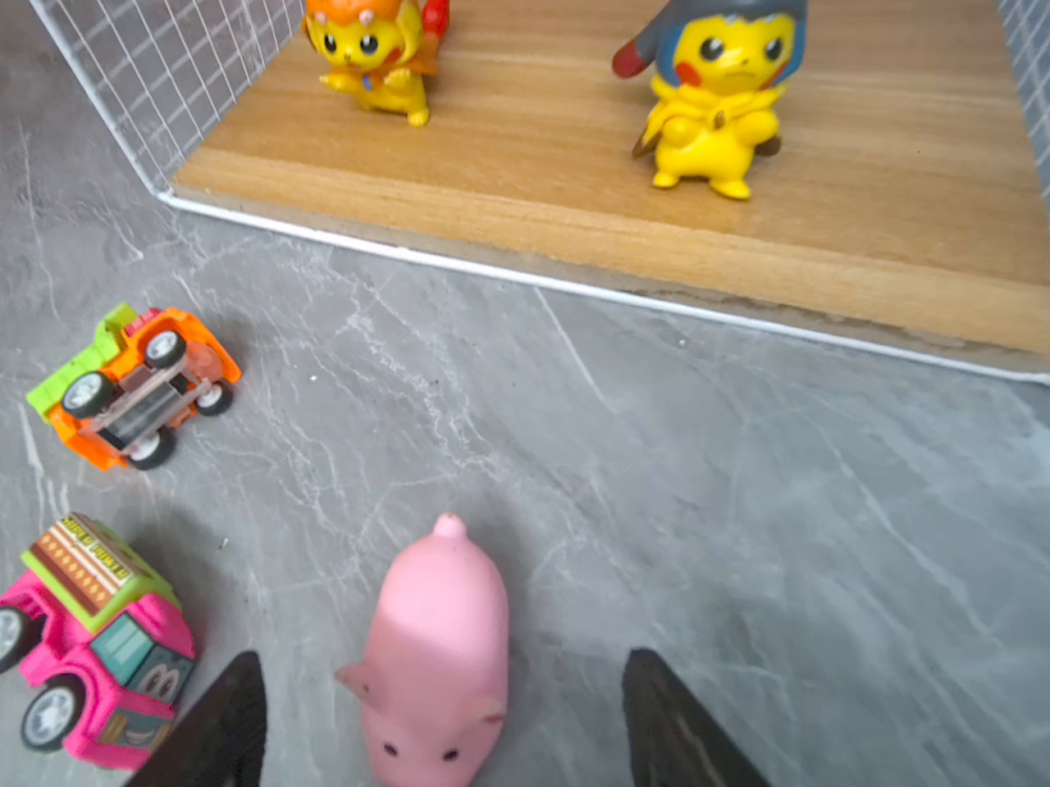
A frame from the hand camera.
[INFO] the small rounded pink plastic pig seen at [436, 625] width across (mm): 30
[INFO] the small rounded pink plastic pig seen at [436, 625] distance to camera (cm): 10.8
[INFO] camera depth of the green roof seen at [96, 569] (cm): 12.8
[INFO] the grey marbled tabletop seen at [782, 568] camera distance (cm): 13.1
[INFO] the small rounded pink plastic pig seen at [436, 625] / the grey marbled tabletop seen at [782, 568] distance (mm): 85
